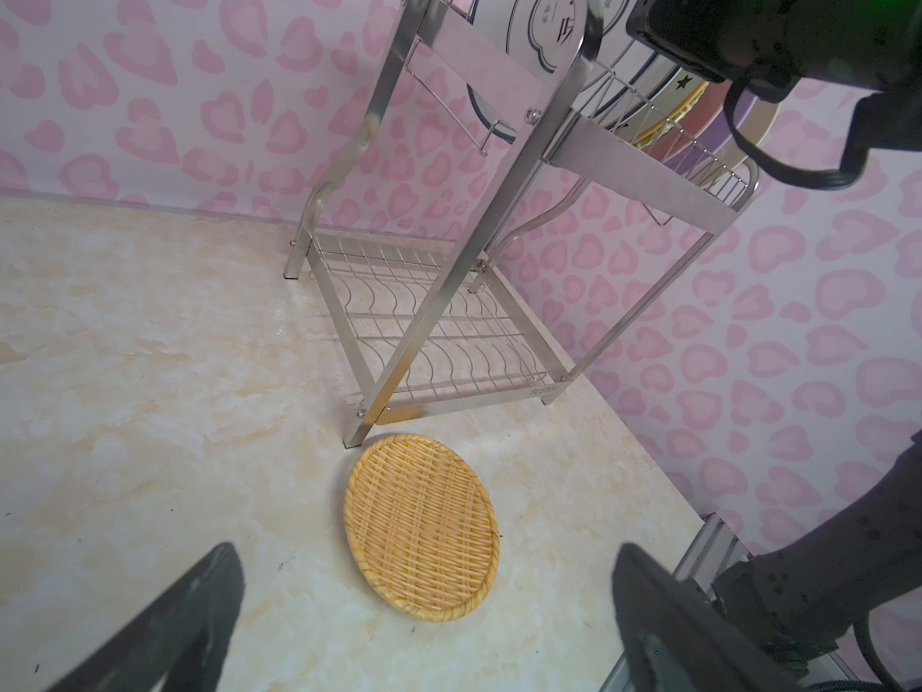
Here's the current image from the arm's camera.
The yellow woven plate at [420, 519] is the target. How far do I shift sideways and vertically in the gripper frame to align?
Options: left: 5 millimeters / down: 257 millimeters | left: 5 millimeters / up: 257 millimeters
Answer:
left: 5 millimeters / down: 257 millimeters
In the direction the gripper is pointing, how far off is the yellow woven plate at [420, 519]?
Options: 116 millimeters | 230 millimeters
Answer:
230 millimeters
